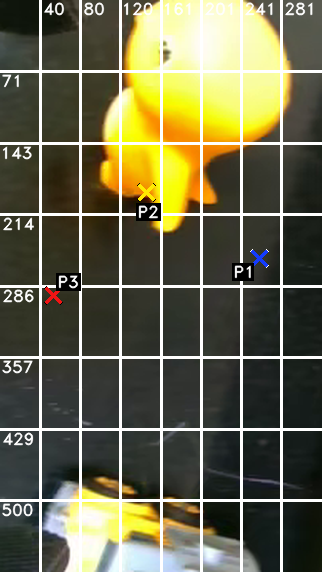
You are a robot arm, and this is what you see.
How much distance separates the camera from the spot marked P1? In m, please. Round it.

Approx. 0.35 meters

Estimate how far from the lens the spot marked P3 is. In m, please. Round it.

Approx. 0.30 meters

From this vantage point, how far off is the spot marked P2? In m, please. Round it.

Approx. 0.28 meters

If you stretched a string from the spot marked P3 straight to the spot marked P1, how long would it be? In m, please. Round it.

Approx. 0.14 meters

